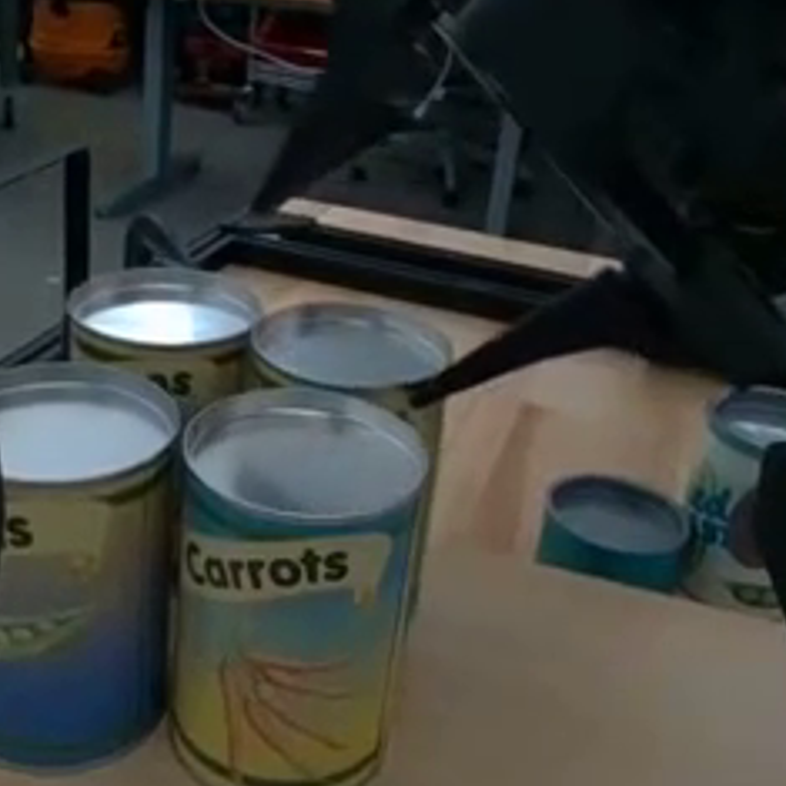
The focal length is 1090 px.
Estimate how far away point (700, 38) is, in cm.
23.8
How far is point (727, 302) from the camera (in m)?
0.283
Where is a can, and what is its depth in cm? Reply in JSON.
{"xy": [306, 463], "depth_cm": 29.7}
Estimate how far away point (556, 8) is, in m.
0.238
